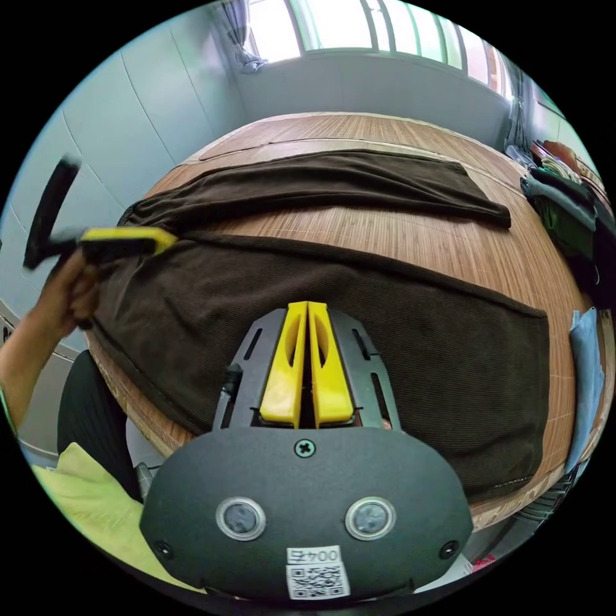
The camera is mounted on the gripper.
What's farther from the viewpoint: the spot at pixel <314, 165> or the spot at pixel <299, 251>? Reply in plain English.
It would be the spot at pixel <314, 165>.
